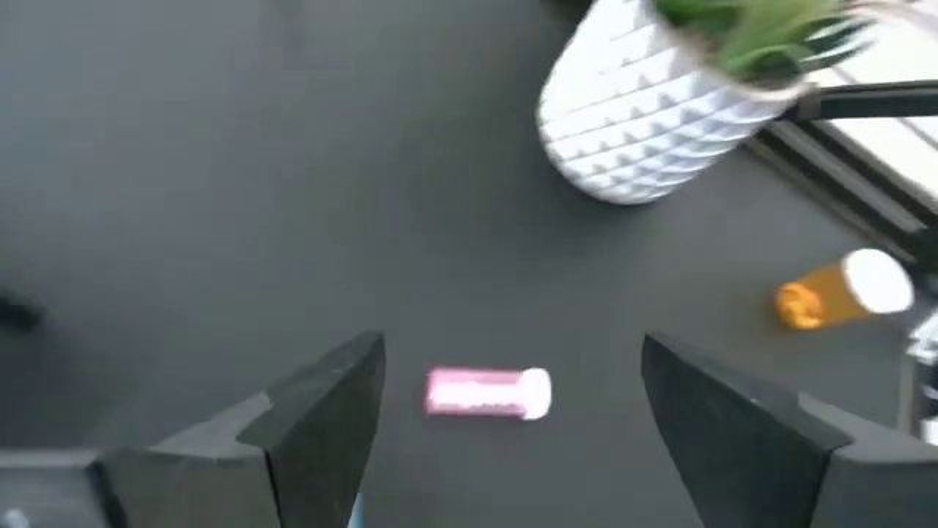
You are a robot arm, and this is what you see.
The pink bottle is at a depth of 259 millimeters.
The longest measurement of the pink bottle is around 68 millimeters.
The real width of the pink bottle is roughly 24 millimeters.
